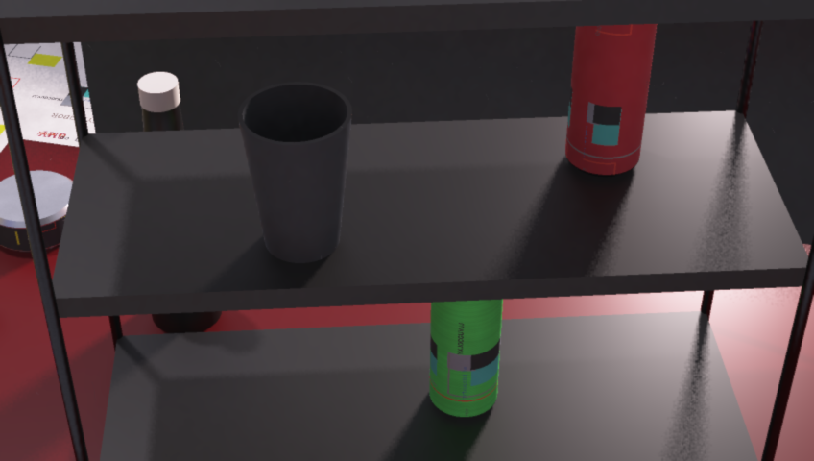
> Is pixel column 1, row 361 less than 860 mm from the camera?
No
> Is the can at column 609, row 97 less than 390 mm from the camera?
No
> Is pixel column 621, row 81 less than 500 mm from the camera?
No
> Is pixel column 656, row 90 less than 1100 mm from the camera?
No
